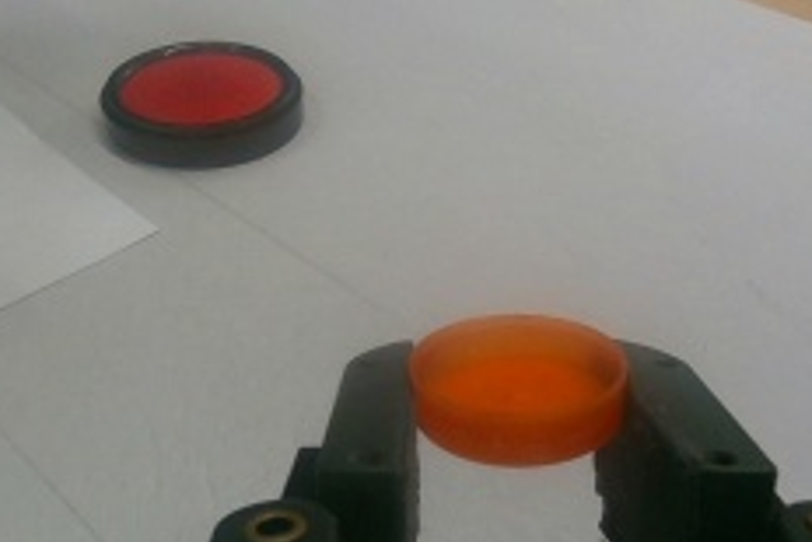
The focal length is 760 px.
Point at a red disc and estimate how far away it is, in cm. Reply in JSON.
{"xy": [201, 89], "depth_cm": 26.5}
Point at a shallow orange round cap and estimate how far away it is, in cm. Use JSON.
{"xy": [519, 375], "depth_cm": 9.0}
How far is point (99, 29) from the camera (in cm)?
31.6
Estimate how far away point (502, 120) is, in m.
0.285
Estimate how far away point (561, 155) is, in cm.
27.1
